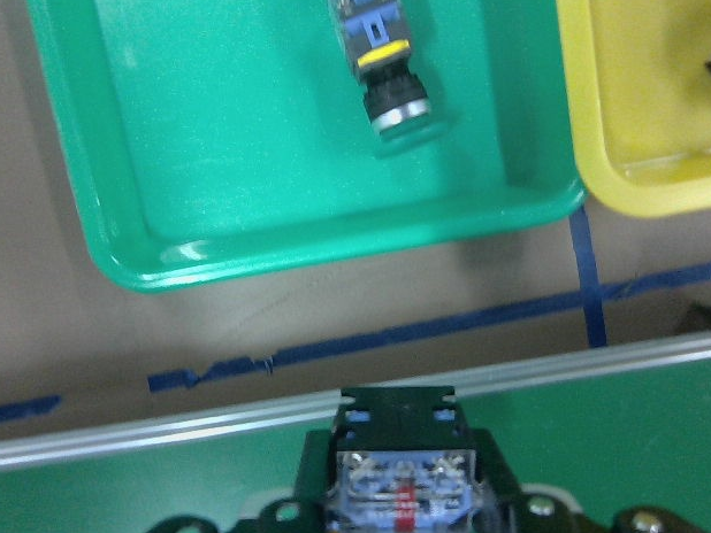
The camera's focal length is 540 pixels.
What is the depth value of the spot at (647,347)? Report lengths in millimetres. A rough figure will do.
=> I'd estimate 234 mm.
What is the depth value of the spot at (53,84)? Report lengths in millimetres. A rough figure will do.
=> I'd estimate 254 mm.
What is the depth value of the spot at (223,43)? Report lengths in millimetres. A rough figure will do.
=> I'd estimate 271 mm.
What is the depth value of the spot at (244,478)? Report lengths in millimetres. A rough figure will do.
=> I'd estimate 236 mm.
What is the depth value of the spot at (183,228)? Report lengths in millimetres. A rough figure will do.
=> I'd estimate 287 mm.
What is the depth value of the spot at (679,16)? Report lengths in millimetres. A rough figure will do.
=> I'd estimate 266 mm.
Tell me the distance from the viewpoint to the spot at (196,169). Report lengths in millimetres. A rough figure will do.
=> 282 mm from the camera.
